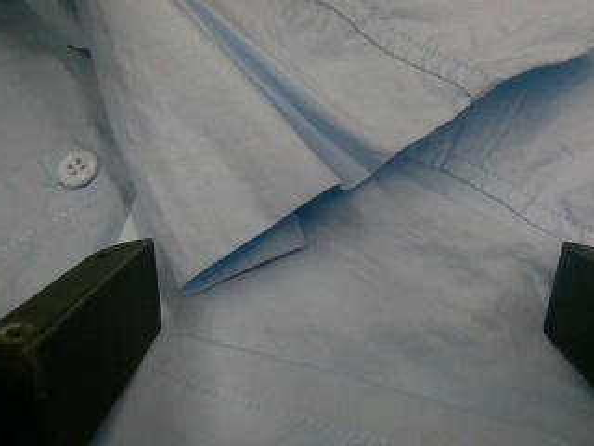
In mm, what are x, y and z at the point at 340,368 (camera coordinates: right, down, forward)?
(9, 29, 79)

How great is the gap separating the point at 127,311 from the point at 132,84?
4.8cm

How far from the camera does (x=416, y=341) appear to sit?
88 millimetres

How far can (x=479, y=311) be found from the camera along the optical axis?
9.0 centimetres

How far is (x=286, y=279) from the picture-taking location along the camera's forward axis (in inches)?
3.34

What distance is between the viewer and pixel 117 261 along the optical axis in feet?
0.23

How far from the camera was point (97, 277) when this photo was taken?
6.4 centimetres

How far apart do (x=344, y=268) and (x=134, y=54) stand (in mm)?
64

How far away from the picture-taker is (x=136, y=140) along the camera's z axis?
0.08m

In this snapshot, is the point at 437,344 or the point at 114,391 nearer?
the point at 114,391

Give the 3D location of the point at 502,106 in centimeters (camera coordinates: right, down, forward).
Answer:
(5.3, -3.0, 10.2)

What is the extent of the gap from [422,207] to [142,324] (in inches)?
2.45

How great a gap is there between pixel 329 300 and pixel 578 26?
8.0 cm

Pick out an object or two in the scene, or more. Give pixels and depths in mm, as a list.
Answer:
- white button (78, 168): 112 mm

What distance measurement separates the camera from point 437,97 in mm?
81

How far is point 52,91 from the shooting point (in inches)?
5.16

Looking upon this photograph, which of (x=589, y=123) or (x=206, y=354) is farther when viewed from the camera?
(x=589, y=123)
